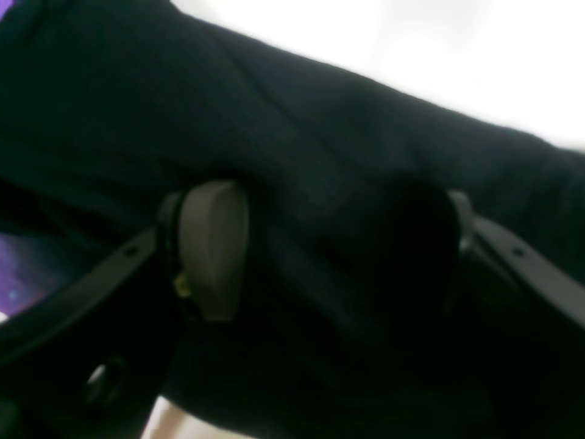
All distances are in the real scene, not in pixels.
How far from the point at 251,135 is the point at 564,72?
127 mm

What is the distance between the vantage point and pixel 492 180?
0.352ft

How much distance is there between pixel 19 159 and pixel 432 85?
0.517ft

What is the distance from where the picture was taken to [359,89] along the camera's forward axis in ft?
0.373

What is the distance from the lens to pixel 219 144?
11.2 cm

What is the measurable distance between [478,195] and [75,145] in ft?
0.458

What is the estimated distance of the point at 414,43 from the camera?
0.133m

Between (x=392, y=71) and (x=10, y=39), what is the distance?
14.0 centimetres

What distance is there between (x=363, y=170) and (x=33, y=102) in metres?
0.117

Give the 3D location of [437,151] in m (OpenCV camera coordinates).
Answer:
(0.050, -0.023, 0.110)

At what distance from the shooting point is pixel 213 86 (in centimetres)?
11.3

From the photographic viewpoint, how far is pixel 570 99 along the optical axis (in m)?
0.123

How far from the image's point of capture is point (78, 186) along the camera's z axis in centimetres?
12.5

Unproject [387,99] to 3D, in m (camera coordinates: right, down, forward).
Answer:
(0.033, -0.041, 0.113)

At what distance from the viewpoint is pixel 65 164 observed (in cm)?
12.5

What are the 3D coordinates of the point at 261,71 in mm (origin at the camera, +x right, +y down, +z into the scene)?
(-10, -51, 117)

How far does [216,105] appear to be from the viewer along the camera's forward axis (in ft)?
0.370

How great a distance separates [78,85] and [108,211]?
0.044 meters
